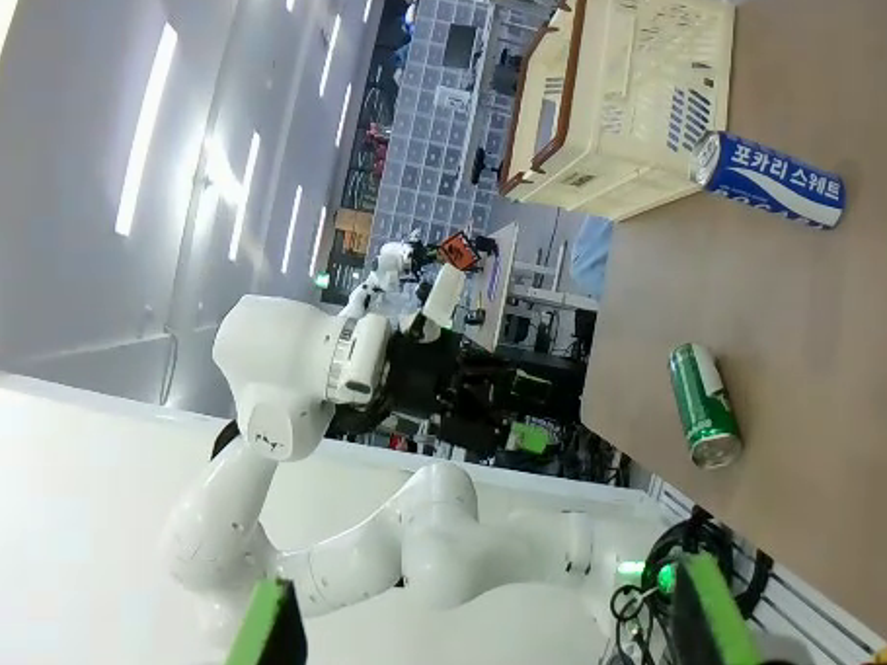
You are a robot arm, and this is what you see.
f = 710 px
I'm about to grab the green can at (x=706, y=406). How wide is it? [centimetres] The span of the green can at (x=706, y=406) from edge to edge is 4.9 cm.
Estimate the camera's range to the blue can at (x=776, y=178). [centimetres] The blue can at (x=776, y=178) has a depth from the camera of 48.7 cm.
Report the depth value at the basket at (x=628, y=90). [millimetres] The depth of the basket at (x=628, y=90) is 732 mm.
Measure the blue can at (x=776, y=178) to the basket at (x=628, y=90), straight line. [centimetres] The estimated distance from the basket at (x=628, y=90) to the blue can at (x=776, y=178) is 29.7 cm.
